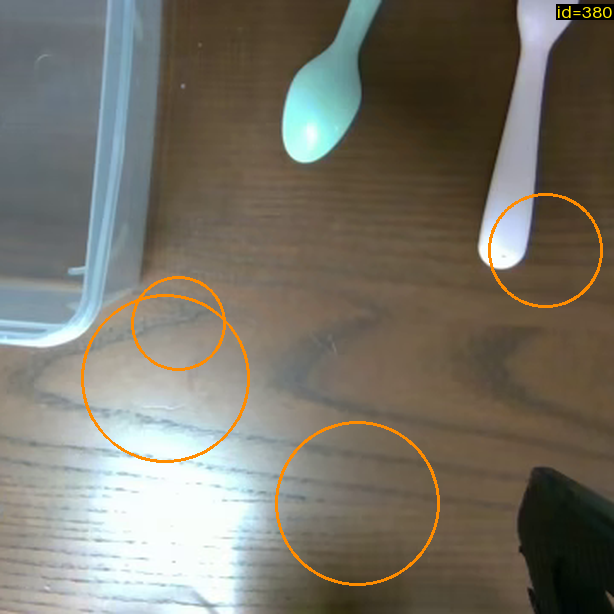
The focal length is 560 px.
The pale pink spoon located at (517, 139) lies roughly 23cm from the fingertips.
